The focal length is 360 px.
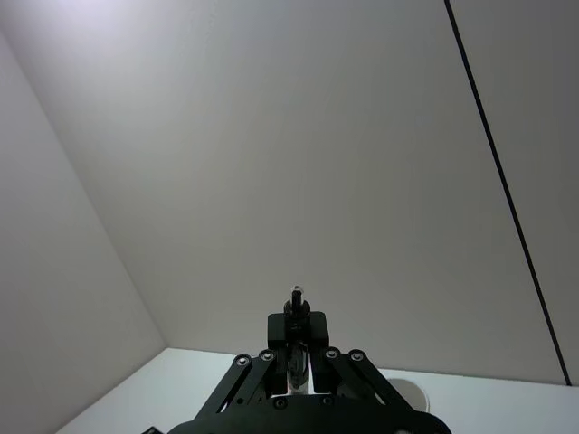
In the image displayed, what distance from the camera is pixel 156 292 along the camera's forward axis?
38.90 inches

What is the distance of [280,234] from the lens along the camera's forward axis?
0.606 metres

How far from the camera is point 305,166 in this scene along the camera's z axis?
1.700 feet

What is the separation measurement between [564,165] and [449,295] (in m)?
0.207

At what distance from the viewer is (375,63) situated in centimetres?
40.0

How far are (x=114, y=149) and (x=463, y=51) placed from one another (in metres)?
0.719

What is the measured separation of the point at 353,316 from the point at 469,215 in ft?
0.857

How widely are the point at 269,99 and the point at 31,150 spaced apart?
0.670 meters

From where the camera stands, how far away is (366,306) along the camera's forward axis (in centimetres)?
56.1

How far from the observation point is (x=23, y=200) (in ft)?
2.653

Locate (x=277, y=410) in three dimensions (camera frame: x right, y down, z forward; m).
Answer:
(-0.003, 0.060, 0.109)

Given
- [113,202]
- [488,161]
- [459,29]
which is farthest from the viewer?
[113,202]

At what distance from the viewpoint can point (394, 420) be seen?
102 mm

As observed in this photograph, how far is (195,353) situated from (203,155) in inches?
20.86

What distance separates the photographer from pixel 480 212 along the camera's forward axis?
40.1 centimetres

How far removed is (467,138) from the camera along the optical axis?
1.238ft

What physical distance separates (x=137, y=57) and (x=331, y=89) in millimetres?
389

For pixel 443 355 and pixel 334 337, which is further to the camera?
pixel 334 337

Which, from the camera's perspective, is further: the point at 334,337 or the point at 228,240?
the point at 228,240

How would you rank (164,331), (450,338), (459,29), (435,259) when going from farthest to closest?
(164,331) → (450,338) → (435,259) → (459,29)

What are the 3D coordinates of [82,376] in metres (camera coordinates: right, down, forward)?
(-0.489, 0.380, 0.842)

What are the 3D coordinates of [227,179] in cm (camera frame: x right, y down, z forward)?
(-10.6, -6.7, 62.5)

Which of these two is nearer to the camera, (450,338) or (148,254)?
(450,338)
